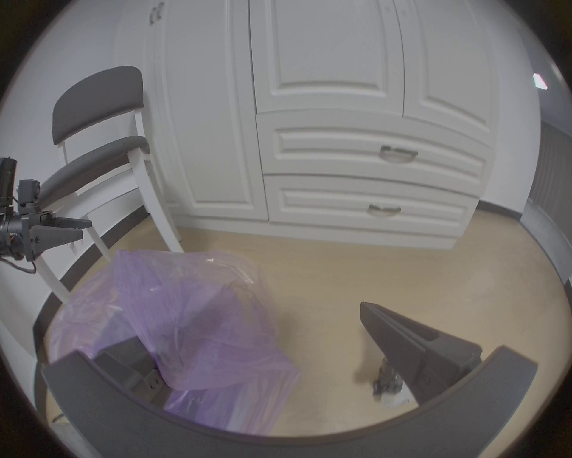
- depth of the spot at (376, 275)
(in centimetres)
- 43.7 cm
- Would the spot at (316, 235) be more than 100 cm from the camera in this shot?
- no
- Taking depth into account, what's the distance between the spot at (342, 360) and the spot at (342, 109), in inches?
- 23.3 in
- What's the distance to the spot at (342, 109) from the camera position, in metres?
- 0.316 m
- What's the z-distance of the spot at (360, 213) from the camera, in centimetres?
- 48.2 cm
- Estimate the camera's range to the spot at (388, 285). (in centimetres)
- 40.0 cm
